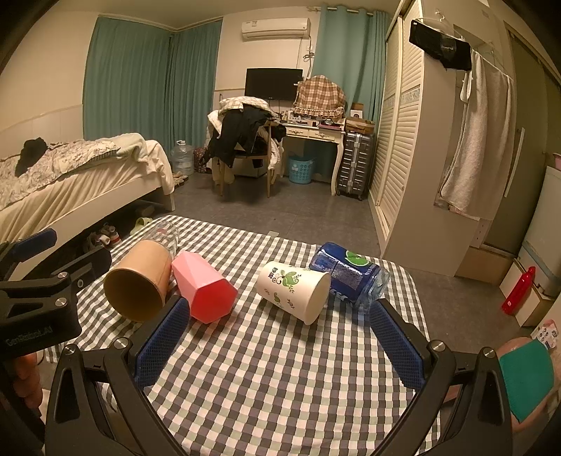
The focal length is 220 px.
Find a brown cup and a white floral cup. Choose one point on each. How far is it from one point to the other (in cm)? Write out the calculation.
Brown cup: pixel (139, 286), depth ≈ 26.2 cm
White floral cup: pixel (295, 291), depth ≈ 24.6 cm
Gap in the image plane ≈ 22.5 cm
Depth gap = 26.2 - 24.6 = 1.6 cm
Straight-line distance = sqrt(gap in the image plane^2 + depth gap^2) = sqrt(22.5^2 + 1.6^2) = 22.6 cm
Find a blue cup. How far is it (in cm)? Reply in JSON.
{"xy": [347, 274], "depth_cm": 27.9}
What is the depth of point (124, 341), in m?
0.06
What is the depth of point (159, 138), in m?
2.96
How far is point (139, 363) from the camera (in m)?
0.06
